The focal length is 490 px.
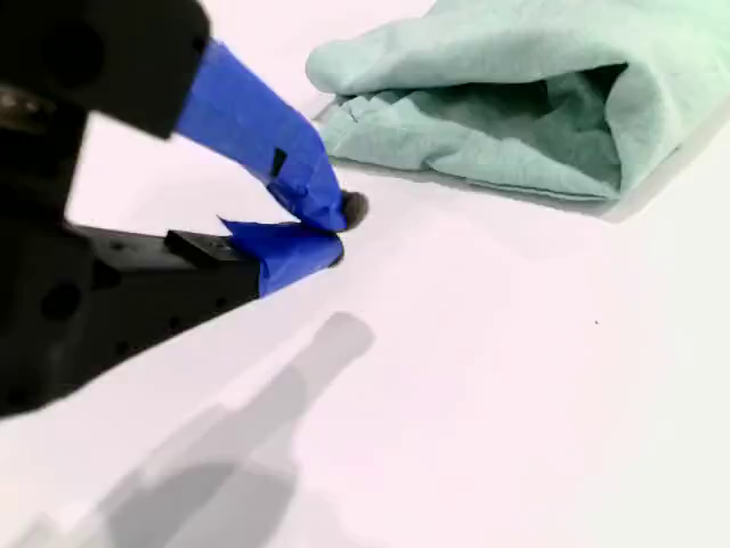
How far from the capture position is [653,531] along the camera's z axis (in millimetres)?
92

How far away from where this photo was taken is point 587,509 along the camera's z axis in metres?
0.098

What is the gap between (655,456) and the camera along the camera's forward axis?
101 millimetres

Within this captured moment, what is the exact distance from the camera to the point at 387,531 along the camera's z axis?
10.9 centimetres

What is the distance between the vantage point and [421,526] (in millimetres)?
107

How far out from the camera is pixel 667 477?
0.319ft

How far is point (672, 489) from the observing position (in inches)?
3.76

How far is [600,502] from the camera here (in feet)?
0.322

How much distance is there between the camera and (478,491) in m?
0.108
